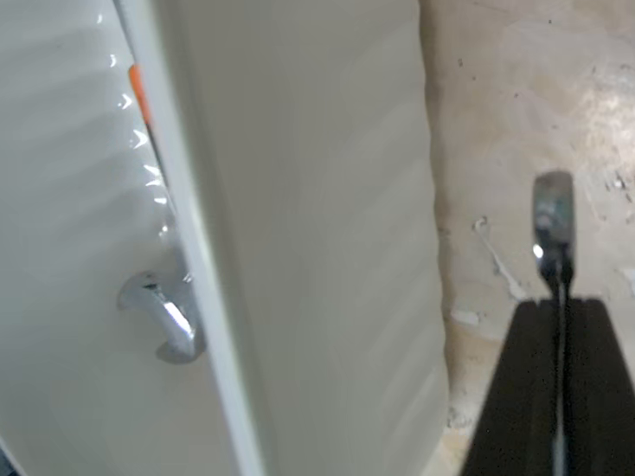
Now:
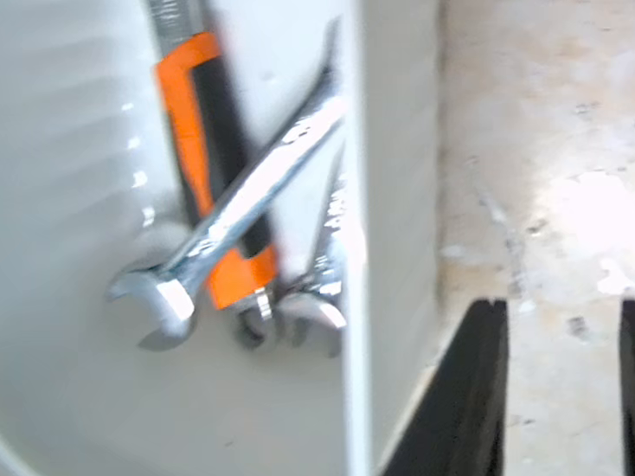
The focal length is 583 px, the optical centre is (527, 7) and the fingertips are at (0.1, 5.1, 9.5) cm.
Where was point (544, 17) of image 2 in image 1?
[567, 52]
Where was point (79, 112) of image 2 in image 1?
[71, 112]
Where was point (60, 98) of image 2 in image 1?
[46, 98]
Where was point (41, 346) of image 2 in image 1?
[52, 359]
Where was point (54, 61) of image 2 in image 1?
[32, 59]
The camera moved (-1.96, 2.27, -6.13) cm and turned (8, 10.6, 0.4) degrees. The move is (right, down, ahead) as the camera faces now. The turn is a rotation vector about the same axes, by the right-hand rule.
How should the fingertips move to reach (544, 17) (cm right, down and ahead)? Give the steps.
Same point in image 1: (567, 52)
Lens distortion: small
With the camera's turn undone = (567, 52) rotated by (-8, -10.6, -0.4) degrees = (459, 136)
Parallax in y = 136 - 17 = 119 px
Pixels from centre = 136 - 7 = 129 px
Depth = (focal length × move down - pixels from centre × move ahead) / parallax = (583 × 2.27 - 129 × (-6.13)) / 119 = (1323.41 - (-790.77)) / 119 = 2114.18 / 119 = 17.8 cm
Right of the camera = (x - centre x) × depth / focal length = (544 - 527) × 17.8 / 583 = 0.5 cm
Down from the camera = (y - centre y) × depth / focal length = (17 - 7) × 17.8 / 583 = 0.3 cm
Offset = (right, down, depth) - fingertips = (0.5, 0.3, 17.8) - (0.1, 5.1, 9.5) = (0.4, -4.8, 8.3) cm
Is that point where the fingertips would close? no
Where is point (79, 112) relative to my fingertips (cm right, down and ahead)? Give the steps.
Same point in image 1: (71, 112)
Lens distortion: small
With the camera's turn undone = (71, 112) rotated by (-8, -10.6, -0.4) degrees = (-160, 234)
Parallax in x = -160 - 79 = -239 px
Pixels from centre = -160 - 527 = -687 px
Depth = (focal length × move right - pixels from centre × move ahead) / parallax = (583 × (-1.96) - (-687) × (-6.13)) / (-239) = (-1142.68 - 4211.31) / (-239) = -5353.99 / (-239) = 22.4 cm
Right of the camera ≈ -17.3 cm
Down from the camera ≈ 3.8 cm
Offset = (right, down, depth) - fingertips = (-17.3, 3.8, 22.4) - (0.1, 5.1, 9.5) = (-17.4, -1.3, 12.9) cm
Is that point where the fingertips would close? no
